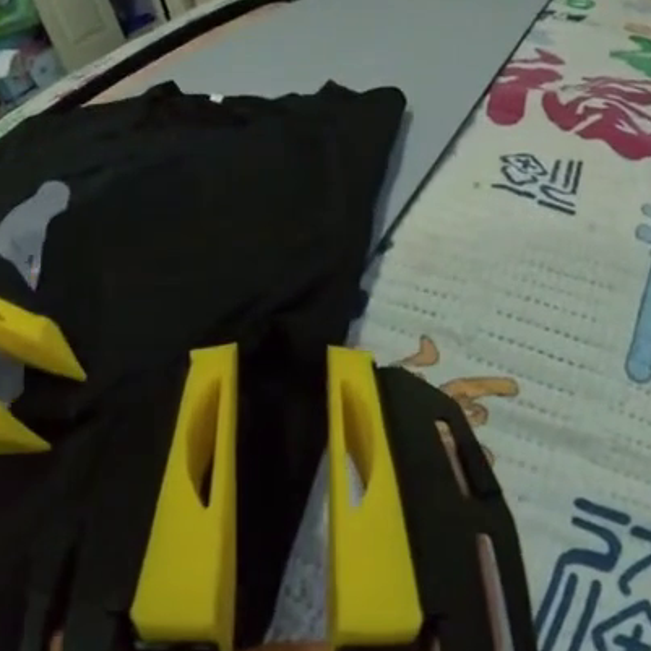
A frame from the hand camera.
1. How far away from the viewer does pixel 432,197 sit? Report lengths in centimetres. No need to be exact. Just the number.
41
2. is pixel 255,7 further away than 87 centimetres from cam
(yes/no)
yes
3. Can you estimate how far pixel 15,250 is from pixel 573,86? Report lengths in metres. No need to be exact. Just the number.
0.74
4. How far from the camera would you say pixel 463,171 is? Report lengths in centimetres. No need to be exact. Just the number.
43
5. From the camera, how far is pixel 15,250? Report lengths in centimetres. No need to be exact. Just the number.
45
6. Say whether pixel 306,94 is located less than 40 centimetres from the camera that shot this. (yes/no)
no
